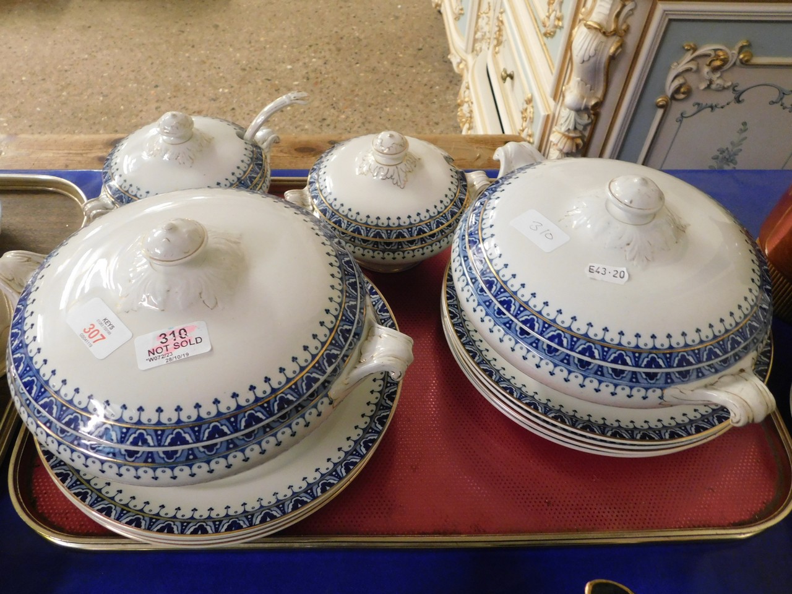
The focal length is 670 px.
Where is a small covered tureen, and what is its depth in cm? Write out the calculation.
Pixel: (616, 285)
Edge pixels: (464, 218), (758, 349)
Size in pixels = sqrt((758 - 464)^2 + (349 - 218)^2) = 322 px
Real size: about 21.9 cm
Distance = focal length * real size / size in pixels = 670 * 21.9 / 322 = 45.6 cm
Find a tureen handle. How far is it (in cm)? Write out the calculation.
Pixel: (730, 395)
Edge pixels: (663, 392), (774, 398)
Size in pixels = sqrt((774 - 663)^2 + (398 - 392)^2) = 111 px
Real size: about 7.2 cm
Distance = focal length * real size / size in pixels = 670 * 7.2 / 111 = 43.5 cm
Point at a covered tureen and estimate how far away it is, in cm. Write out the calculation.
Pixel: (191, 337)
Edge pixels: (10, 375), (368, 299)
Size in pixels = sqrt((368 - 10)^2 + (375 - 299)^2) = 366 px
Real size: about 22.4 cm
Distance = focal length * real size / size in pixels = 670 * 22.4 / 366 = 41.0 cm
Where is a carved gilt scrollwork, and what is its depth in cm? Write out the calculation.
Pixel: (703, 67)
Edge pixels: (655, 99), (750, 42)
Size in pixels = sqrt((750 - 655)^2 + (99 - 42)^2) = 111 px
Real size: about 15.7 cm
Distance = focal length * real size / size in pixels = 670 * 15.7 / 111 = 94.8 cm
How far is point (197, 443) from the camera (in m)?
0.391
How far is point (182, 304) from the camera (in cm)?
40.5
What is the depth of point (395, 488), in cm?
53.2
